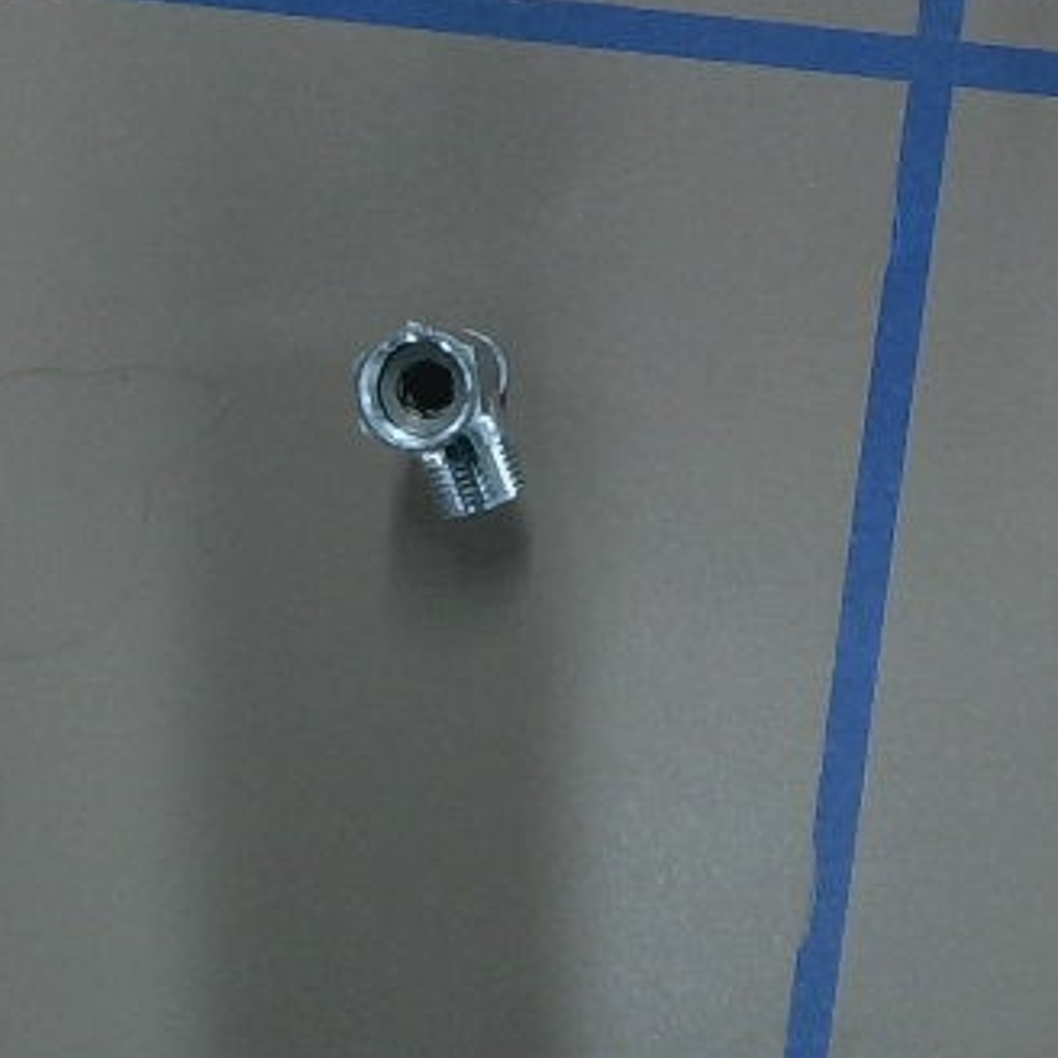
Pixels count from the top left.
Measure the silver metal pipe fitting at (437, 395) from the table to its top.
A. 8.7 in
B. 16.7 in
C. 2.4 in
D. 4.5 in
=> C
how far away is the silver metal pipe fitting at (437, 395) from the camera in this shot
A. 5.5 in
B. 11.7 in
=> B
